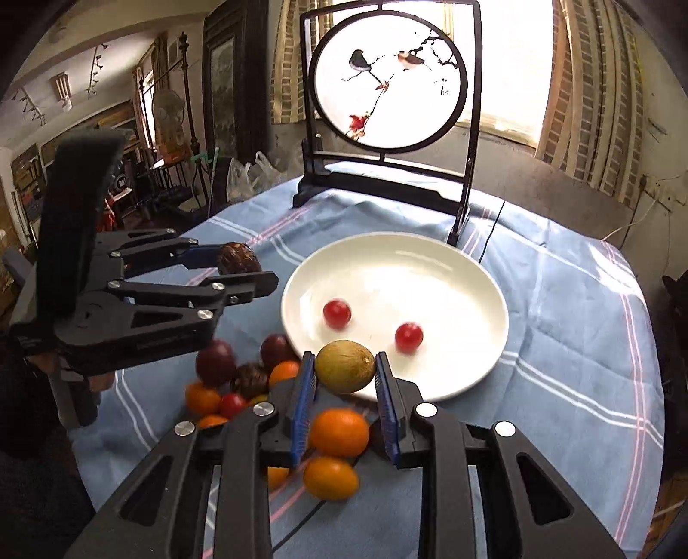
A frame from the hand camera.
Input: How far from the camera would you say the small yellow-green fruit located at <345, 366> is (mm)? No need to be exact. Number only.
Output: 108
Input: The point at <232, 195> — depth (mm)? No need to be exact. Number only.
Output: 1216
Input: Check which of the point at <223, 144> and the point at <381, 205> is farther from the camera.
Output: point at <223, 144>
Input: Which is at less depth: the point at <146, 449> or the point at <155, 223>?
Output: point at <146, 449>
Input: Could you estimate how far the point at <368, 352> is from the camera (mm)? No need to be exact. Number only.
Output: 116
